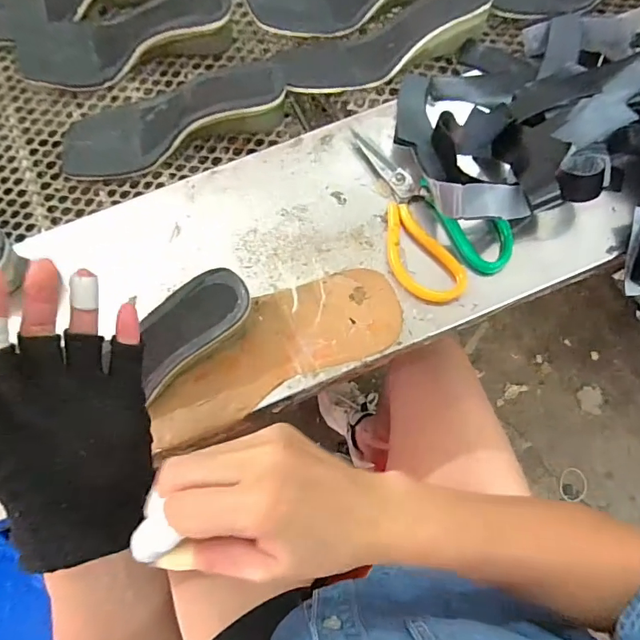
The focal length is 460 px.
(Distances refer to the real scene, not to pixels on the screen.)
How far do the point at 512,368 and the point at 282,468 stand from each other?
99.7 centimetres

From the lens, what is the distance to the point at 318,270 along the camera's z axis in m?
0.42

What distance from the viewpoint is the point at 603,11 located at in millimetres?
518

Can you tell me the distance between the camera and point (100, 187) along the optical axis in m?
0.49

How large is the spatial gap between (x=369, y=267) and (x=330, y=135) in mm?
144

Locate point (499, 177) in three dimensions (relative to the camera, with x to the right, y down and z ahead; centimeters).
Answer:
(17.3, -13.6, 43.8)

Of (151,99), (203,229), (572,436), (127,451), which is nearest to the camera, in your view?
(127,451)

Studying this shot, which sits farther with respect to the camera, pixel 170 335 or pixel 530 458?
pixel 530 458

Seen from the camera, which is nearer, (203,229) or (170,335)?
(170,335)

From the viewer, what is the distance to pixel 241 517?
0.20 meters

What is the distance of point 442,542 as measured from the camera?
23.8cm

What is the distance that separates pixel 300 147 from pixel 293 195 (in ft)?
0.17

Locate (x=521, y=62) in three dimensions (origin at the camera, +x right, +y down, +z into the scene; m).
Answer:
(0.205, -0.258, 0.467)

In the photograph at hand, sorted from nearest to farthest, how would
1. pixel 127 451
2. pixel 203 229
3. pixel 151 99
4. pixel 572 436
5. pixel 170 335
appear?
pixel 127 451 → pixel 170 335 → pixel 203 229 → pixel 151 99 → pixel 572 436

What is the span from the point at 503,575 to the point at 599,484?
0.92 m

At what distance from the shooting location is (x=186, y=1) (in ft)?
1.71

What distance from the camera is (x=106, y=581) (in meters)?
0.24

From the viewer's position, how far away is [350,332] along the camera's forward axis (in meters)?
0.39

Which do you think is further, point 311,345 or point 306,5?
point 306,5

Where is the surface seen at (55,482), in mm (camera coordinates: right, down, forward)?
(-128, 80, 229)

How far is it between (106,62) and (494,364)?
94.4 cm

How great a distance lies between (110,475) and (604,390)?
1135mm

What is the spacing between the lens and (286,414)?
3.653ft
